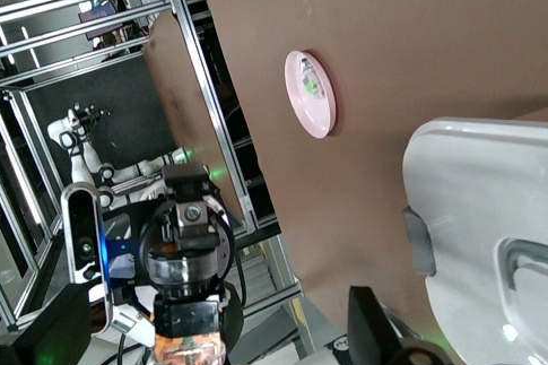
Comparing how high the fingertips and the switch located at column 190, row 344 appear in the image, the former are higher.
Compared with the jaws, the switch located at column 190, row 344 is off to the left.
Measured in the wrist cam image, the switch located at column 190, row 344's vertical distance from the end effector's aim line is 11.1 centimeters down.
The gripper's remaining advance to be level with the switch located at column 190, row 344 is 14.6 centimeters.
